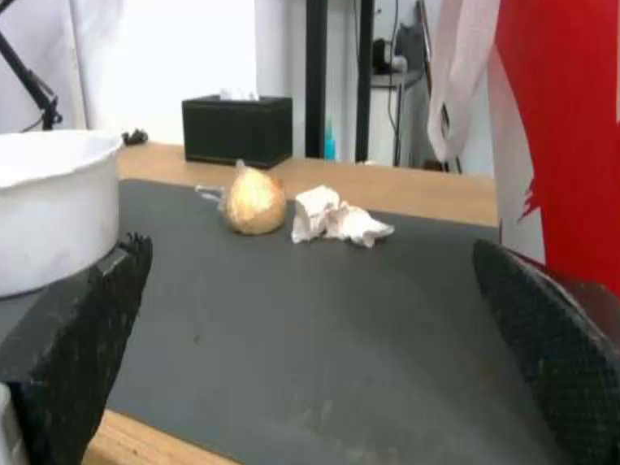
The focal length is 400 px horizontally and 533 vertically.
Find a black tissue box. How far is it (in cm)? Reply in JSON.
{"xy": [236, 128], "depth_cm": 78.0}
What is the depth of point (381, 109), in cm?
189.1
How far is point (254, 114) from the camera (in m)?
0.757
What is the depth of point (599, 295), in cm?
9.1
